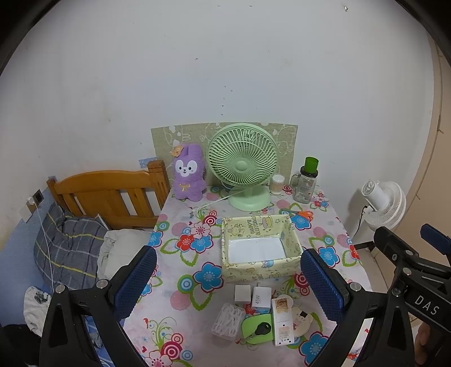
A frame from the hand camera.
I'm trying to figure out the layout here. Is the green cap @ (x=311, y=165) on the left or the right of the green fan in the photo?

right

For a robot that picked up the green cap @ (x=311, y=165), which way would it carry it to reach the purple plush rabbit, left or right in the frame?

left

In terms of the image's left and right, which way does the yellow box @ (x=259, y=248) go to reach the purple plush rabbit?

left

In the photo, compared with the yellow box @ (x=259, y=248), is the purple plush rabbit down or up?

up

